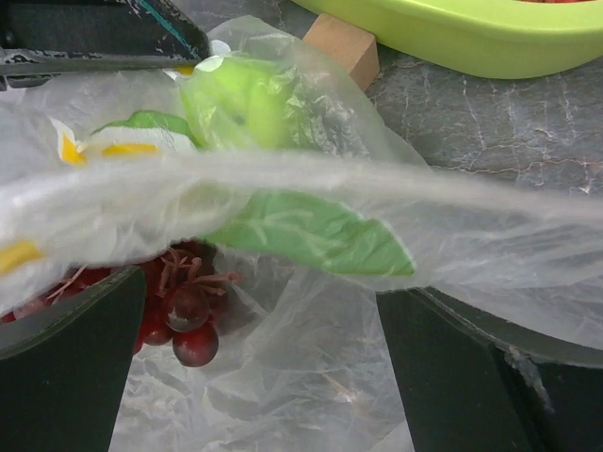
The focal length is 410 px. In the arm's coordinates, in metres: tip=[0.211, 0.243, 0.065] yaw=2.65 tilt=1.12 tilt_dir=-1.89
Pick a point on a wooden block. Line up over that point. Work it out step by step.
Wooden block: pixel (347, 42)
Going straight down, the gripper lands at: (299, 283)
Gap right in the picture ≈ 0.032 m
Gap up in the picture ≈ 0.103 m
Picture right, in the arm's axes = (cos(yaw), sin(yaw)) = (cos(2.65), sin(2.65)) = (-0.882, 0.472)
Picture up, in the arm's axes = (-sin(yaw), cos(yaw)) = (-0.472, -0.882)
Move = gap right · picture right + gap up · picture up = 0.032 · (-0.882, 0.472) + 0.103 · (-0.472, -0.882) = (-0.077, -0.076) m
New position = tip + move = (0.211, 0.243) + (-0.077, -0.076) = (0.134, 0.167) m
Length of the move = √((-0.077)² + (-0.076)²) = 0.108 m
Lined up before moving (within 0.02 m)? 0.108 ≥ 0.02, so no
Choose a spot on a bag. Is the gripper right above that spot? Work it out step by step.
Bag: pixel (549, 263)
Going straight down, the gripper lands at: (299, 283)
Gap right in the picture ≈ 0.106 m
Gap up in the picture ≈ 0.006 m
Picture right, in the arm's axes = (cos(yaw), sin(yaw)) = (cos(2.65), sin(2.65)) = (-0.882, 0.472)
Picture up, in the arm's axes = (-sin(yaw), cos(yaw)) = (-0.472, -0.882)
Move = gap right · picture right + gap up · picture up = 0.106 · (-0.882, 0.472) + 0.006 · (-0.472, -0.882) = (-0.096, 0.045) m
New position = tip + move = (0.211, 0.243) + (-0.096, 0.045) = (0.115, 0.288) m
Length of the move = √((-0.096)² + 0.045²) = 0.106 m
Lined up (within 0.02 m)? 0.106 ≥ 0.02, so no
